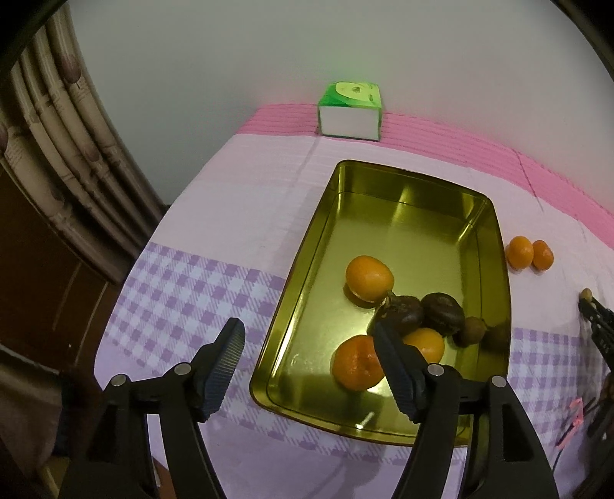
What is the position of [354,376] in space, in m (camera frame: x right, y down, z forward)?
(0.031, 0.077, 0.140)

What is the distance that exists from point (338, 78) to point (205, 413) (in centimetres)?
50.5

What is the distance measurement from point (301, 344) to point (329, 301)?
44 mm

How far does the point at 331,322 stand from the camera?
191mm

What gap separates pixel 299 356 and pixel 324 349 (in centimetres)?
2.1

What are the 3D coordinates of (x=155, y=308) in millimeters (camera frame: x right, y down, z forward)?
(-163, 52, 210)

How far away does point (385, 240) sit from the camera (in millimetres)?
228

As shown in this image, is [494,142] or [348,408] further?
[494,142]

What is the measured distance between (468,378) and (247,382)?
0.19 meters

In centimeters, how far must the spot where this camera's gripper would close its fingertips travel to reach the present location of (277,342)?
5.0

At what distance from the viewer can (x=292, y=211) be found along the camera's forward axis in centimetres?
25.8

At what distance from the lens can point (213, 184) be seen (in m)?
0.30

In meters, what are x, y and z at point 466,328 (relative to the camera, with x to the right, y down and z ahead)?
(0.130, 0.057, 0.156)

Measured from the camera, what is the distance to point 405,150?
31.4cm

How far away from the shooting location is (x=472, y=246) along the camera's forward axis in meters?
0.21

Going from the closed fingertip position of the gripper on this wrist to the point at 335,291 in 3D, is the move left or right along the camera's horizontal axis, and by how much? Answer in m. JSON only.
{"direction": "right", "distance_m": 0.024}

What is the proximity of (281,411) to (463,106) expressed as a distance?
0.53 metres

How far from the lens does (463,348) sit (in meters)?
0.16

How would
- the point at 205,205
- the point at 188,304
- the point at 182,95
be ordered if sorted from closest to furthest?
1. the point at 188,304
2. the point at 205,205
3. the point at 182,95

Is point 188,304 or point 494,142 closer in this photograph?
point 188,304

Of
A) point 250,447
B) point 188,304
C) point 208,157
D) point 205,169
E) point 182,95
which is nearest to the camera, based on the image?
point 250,447

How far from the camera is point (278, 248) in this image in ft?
0.77

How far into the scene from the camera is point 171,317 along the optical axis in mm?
204

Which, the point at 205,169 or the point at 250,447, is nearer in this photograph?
the point at 250,447

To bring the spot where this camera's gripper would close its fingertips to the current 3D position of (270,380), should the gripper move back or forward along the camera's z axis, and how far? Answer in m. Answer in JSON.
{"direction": "forward", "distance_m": 0.034}

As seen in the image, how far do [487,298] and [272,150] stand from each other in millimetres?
340

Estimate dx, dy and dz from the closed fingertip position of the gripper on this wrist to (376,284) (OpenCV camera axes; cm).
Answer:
(5.2, -1.6, 4.4)
